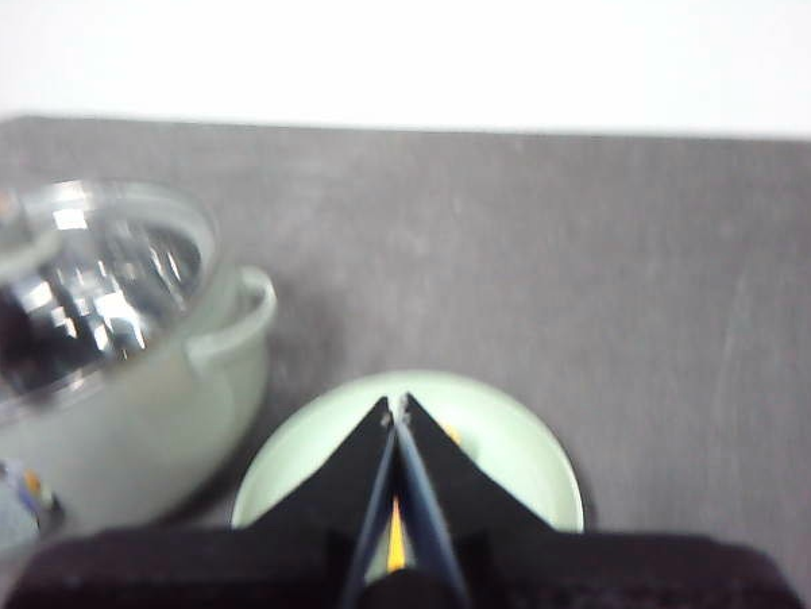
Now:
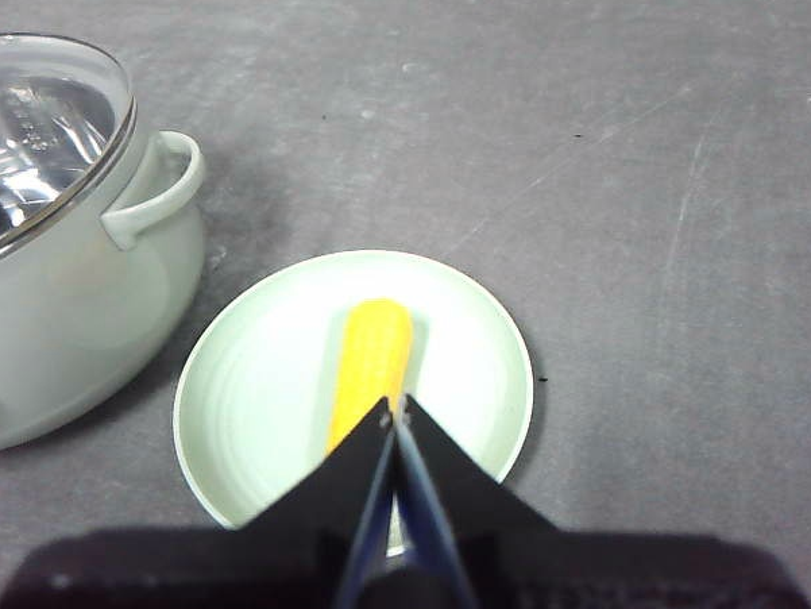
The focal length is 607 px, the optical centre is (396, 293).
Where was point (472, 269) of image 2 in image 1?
[520, 395]
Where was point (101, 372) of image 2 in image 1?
[167, 484]
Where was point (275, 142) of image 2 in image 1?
[337, 273]
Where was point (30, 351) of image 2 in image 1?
[108, 462]
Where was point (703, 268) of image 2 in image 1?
[754, 401]
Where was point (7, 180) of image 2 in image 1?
[100, 304]
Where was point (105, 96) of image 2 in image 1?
[195, 241]
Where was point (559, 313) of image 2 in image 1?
[608, 443]
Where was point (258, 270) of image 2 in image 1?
[315, 388]
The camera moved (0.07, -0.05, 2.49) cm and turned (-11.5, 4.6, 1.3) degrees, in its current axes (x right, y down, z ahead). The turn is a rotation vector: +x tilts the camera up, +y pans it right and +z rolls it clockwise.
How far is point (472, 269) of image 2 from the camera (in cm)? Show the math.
In image 1: (520, 395)
Lens distortion: small
With the camera's turn undone = (520, 395) rotated by (11.5, -4.6, -1.3) degrees = (469, 269)
Disparity in x = 469 − 472 = -3 px, too small to triangulate
Depth by eye ≈ 42.7 cm
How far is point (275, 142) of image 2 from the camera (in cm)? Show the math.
In image 1: (337, 273)
Lens distortion: small
With the camera's turn undone = (337, 273) rotated by (11.5, -4.6, -1.3) degrees = (283, 150)
Disparity in x = 283 − 275 = 8 px, too small to triangulate
Depth by eye ≈ 54.3 cm
